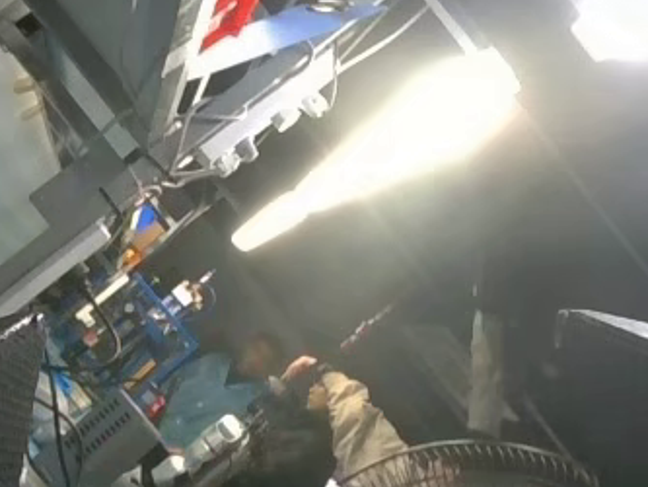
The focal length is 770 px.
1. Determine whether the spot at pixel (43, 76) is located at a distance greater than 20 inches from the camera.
Yes
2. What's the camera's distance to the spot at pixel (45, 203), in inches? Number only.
37.2
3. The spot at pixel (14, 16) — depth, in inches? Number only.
39.7
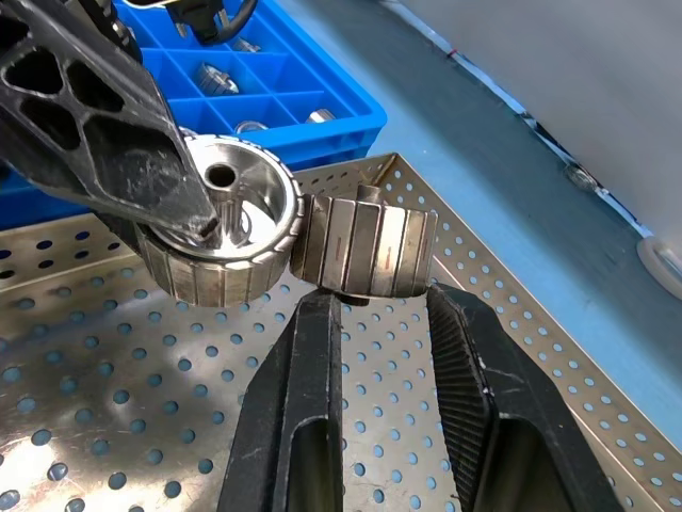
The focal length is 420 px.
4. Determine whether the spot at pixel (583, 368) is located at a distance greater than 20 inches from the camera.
No
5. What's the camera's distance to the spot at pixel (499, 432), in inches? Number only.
2.4
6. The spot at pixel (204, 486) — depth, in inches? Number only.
6.8
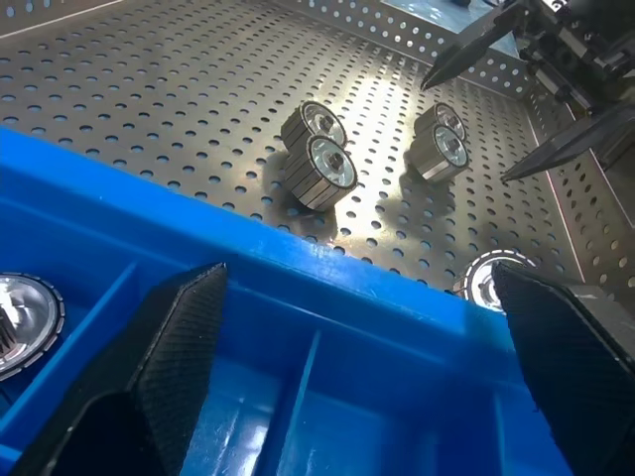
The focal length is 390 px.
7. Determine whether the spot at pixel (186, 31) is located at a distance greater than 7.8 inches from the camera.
Yes
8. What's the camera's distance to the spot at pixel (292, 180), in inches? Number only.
8.3
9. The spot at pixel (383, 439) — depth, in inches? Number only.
5.1
